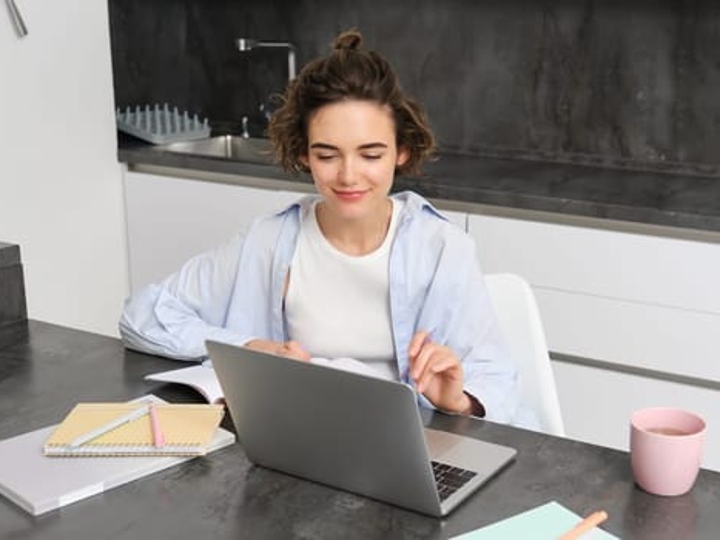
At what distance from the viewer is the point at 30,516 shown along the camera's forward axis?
1074mm

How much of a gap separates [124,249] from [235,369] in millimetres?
2114

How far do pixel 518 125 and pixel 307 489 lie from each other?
2113mm

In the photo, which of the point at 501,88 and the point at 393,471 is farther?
the point at 501,88

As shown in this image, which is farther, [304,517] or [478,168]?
[478,168]

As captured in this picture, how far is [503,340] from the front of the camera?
1.59 meters

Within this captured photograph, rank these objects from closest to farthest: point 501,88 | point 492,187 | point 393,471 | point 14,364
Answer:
1. point 393,471
2. point 14,364
3. point 492,187
4. point 501,88

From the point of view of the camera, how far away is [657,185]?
2.63m

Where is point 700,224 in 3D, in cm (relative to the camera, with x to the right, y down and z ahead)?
(73, -10, 227)

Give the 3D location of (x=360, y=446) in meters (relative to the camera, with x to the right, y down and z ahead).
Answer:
(0.00, 0.17, 1.05)

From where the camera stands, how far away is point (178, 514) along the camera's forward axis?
1.07 meters

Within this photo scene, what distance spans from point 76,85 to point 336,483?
6.48ft

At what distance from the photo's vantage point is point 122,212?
3.11 m

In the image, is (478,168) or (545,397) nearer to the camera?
(545,397)

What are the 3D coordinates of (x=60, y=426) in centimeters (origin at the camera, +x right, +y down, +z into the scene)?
(-33, 18, 124)

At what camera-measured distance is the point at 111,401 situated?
1.35 metres

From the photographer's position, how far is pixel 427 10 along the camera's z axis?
10.2 feet

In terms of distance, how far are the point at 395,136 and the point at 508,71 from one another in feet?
5.00

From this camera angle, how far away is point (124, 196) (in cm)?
310

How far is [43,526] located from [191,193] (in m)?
2.00

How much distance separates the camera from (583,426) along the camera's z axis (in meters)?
2.55

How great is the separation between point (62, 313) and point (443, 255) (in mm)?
1571

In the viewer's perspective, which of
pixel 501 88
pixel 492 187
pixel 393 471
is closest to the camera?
pixel 393 471
